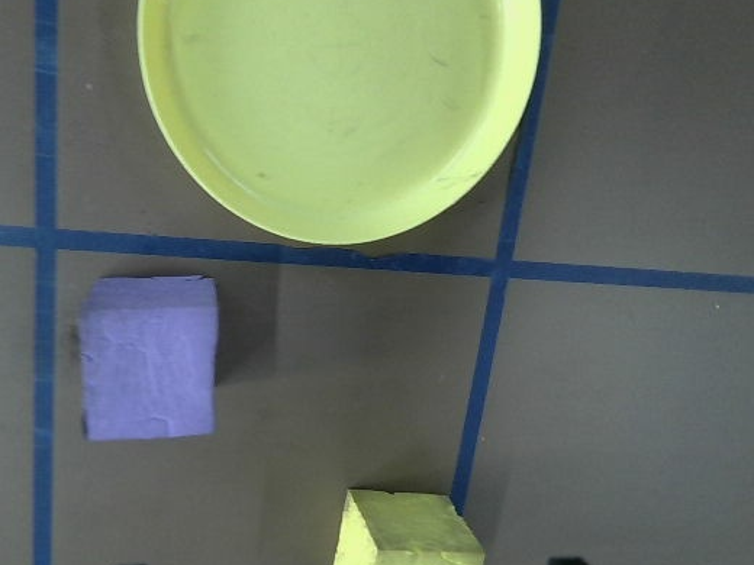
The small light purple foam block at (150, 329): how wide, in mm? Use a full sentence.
For the small light purple foam block at (150, 329), the width is 56 mm.
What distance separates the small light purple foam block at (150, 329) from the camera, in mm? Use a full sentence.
Looking through the camera, the small light purple foam block at (150, 329) is about 288 mm away.
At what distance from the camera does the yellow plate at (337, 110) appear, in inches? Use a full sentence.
In this image, the depth of the yellow plate at (337, 110) is roughly 12.9 in.
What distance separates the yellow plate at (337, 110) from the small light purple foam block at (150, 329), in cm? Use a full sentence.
The real-world distance between the yellow plate at (337, 110) and the small light purple foam block at (150, 329) is approximately 14.1 cm.
